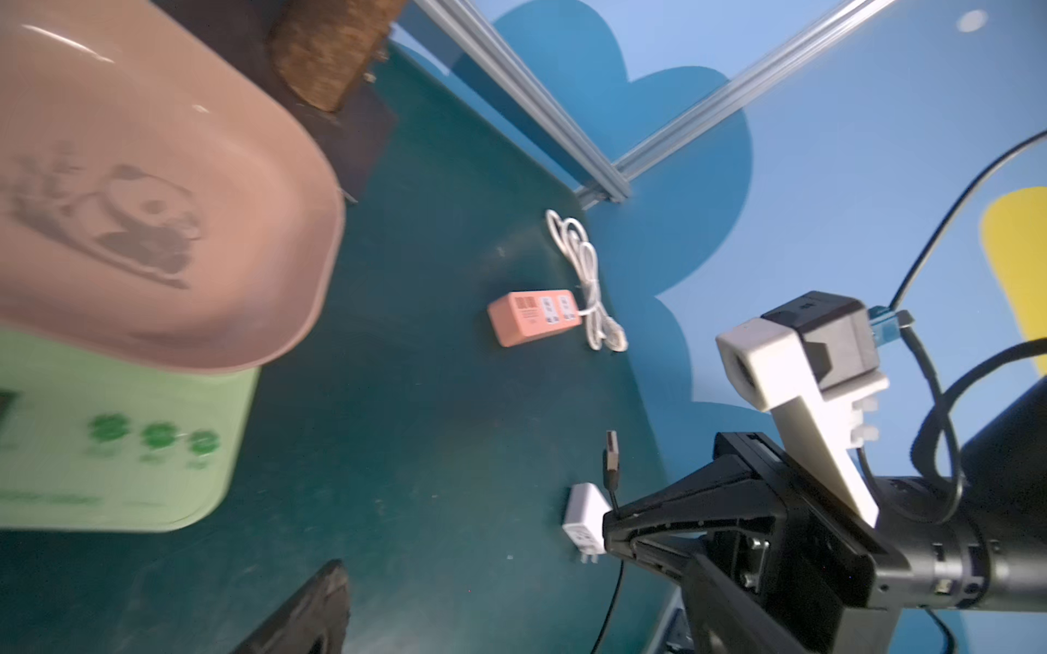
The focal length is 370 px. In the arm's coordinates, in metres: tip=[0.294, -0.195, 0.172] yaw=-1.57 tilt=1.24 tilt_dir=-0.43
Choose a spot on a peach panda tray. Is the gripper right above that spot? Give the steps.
Peach panda tray: pixel (172, 210)
Going straight down, the gripper lands at: (272, 581)
Offset right in the picture ≈ -0.100 m
Offset up in the picture ≈ 0.130 m
Picture right, in the arm's axes = (cos(yaw), sin(yaw)) = (cos(-1.57), sin(-1.57)) = (0.001, -1.000)
Picture up, in the arm's axes = (-sin(yaw), cos(yaw)) = (1.000, 0.001)
Move = offset right * picture right + offset up * picture up = -0.100 * (0.001, -1.000) + 0.130 * (1.000, 0.001) = (0.130, 0.100) m
Target = tip + move = (0.294, -0.195) + (0.130, 0.100) = (0.424, -0.095) m
Distance to move = sqrt(0.130^2 + 0.100^2) = 0.164 m
Lined up (within 0.02 m)? 0.164 >= 0.02, so no
